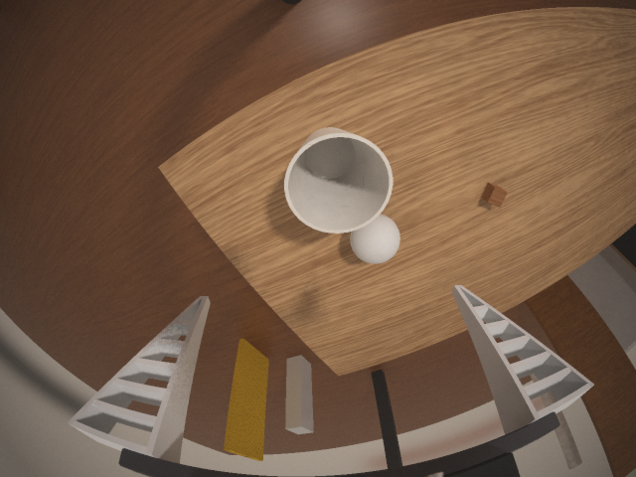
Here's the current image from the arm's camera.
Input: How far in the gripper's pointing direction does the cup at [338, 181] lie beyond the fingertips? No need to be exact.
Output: 19 cm
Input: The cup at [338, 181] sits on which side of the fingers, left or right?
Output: right
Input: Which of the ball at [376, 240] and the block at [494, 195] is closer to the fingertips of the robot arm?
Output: the ball
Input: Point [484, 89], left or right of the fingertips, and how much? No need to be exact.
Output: 19 cm right
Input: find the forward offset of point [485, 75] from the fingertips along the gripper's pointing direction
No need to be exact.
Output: 20 cm
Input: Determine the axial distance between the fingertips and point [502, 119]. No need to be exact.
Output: 20 cm
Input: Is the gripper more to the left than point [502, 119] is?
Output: yep
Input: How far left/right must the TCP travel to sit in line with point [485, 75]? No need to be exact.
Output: 19 cm right
